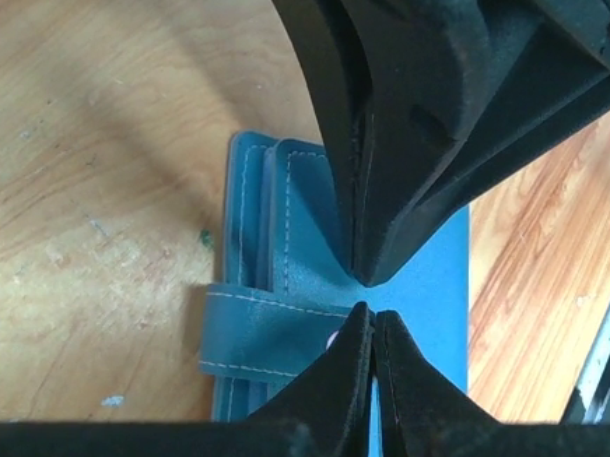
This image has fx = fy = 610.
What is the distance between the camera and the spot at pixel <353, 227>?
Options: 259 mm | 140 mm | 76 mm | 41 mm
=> 140 mm
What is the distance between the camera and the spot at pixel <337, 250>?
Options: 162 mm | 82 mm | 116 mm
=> 162 mm
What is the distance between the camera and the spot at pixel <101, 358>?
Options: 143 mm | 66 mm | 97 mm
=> 143 mm
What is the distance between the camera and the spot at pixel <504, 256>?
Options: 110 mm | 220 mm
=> 220 mm
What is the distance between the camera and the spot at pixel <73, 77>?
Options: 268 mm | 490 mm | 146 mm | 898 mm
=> 146 mm
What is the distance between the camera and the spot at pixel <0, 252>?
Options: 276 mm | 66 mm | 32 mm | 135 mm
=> 135 mm
